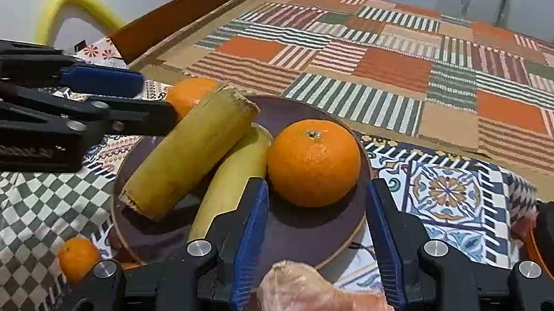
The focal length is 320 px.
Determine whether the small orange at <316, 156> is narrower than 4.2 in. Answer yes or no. Yes
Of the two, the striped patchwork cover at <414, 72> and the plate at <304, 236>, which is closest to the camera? plate
